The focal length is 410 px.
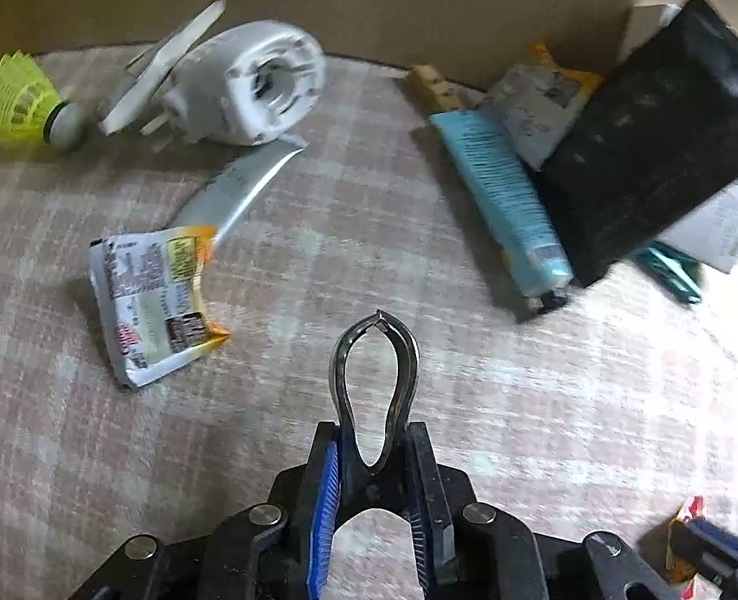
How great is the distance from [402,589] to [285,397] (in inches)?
3.63

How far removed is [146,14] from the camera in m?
0.214

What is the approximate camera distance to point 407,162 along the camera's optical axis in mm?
198

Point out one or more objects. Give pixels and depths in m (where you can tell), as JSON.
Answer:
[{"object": "white plastic housing", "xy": [246, 86]}, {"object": "yellow shuttlecock", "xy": [21, 103]}, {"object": "black box", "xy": [669, 140]}, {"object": "white-and-yellow sachet", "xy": [152, 301], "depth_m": 0.153}, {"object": "blue tube", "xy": [505, 200], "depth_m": 0.182}, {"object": "silver tube", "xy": [239, 187], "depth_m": 0.182}]

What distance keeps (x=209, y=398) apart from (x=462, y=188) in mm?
151

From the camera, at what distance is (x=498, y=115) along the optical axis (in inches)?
8.15

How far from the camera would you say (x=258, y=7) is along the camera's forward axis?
220 mm

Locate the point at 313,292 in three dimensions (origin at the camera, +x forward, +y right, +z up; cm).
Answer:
(17.1, -2.3, 0.3)

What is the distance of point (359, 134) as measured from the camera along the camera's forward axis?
0.201m

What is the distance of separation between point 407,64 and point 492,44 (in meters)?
0.057

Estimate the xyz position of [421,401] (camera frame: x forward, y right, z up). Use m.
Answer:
(0.162, 0.021, -0.041)

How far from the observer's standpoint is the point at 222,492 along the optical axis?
14.1cm

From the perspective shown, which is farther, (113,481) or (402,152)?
(402,152)

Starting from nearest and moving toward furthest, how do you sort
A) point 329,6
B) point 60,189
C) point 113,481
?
point 113,481
point 60,189
point 329,6

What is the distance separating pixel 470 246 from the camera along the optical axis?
0.187m

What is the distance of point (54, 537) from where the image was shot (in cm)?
12.2

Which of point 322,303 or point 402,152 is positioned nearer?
point 322,303

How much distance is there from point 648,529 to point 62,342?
30.1 centimetres
